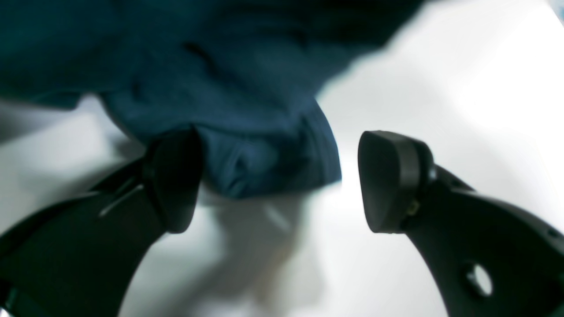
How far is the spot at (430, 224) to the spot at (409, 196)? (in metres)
0.010 m
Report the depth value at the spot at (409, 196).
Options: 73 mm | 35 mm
73 mm
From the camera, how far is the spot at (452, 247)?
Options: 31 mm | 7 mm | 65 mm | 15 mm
65 mm
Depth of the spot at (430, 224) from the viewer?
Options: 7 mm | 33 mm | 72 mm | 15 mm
72 mm
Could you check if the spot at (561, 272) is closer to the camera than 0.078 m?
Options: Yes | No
Yes
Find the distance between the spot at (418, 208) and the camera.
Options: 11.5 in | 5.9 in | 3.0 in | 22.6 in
3.0 in
